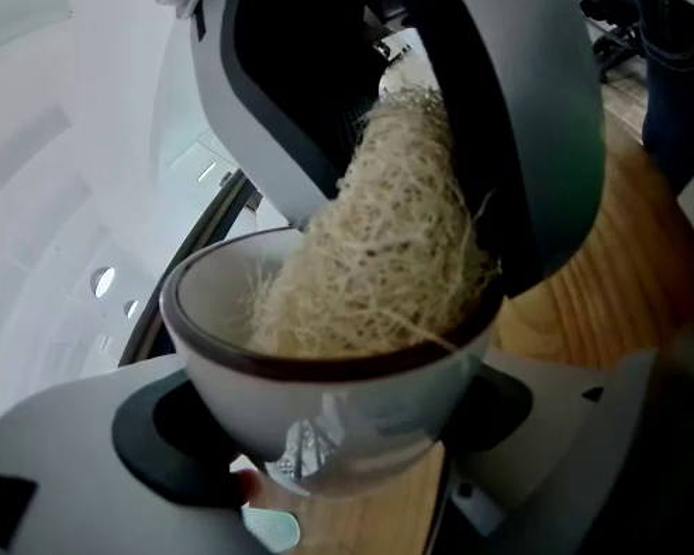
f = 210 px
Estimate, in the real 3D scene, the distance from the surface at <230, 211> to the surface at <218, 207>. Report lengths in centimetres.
Approximately 3.2 cm.

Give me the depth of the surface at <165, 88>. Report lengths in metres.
Approximately 1.033 m.

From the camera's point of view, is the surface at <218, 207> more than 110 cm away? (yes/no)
No.

